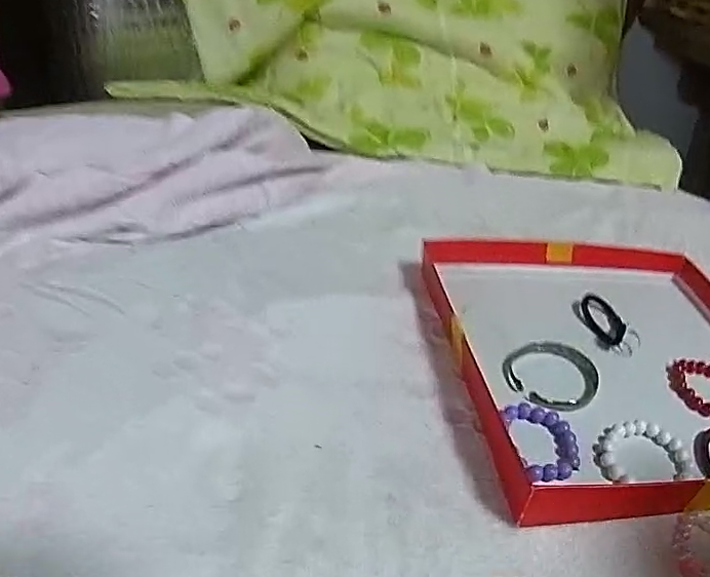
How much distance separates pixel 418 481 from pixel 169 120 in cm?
50.1

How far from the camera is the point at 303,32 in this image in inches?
36.85

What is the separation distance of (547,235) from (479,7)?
512mm

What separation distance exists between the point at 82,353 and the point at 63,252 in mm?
196

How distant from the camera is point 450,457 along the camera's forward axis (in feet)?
1.149

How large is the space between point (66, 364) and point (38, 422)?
0.059 metres

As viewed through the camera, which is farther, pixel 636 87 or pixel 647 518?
pixel 636 87

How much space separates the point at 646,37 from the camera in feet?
3.577

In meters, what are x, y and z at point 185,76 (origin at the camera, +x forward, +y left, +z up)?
(1.002, 0.271, 0.369)

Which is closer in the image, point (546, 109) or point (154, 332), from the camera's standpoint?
point (154, 332)

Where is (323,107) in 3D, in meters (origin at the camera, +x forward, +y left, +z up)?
(0.876, 0.038, 0.260)

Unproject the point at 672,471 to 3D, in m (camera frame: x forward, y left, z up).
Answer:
(0.343, -0.200, -0.101)

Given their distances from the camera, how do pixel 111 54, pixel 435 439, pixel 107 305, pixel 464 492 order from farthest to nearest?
pixel 111 54, pixel 107 305, pixel 435 439, pixel 464 492

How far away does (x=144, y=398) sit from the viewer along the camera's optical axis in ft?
1.221

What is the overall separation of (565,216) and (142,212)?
450mm

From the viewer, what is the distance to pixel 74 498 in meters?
0.299

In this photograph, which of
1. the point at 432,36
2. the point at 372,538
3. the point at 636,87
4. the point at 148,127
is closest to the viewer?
the point at 372,538

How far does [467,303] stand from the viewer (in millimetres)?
477

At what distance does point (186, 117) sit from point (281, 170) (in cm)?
12.3

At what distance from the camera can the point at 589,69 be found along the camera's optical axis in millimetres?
980

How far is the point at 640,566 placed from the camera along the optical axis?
0.286m

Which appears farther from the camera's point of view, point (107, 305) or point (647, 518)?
point (107, 305)

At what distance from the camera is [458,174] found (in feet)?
2.478
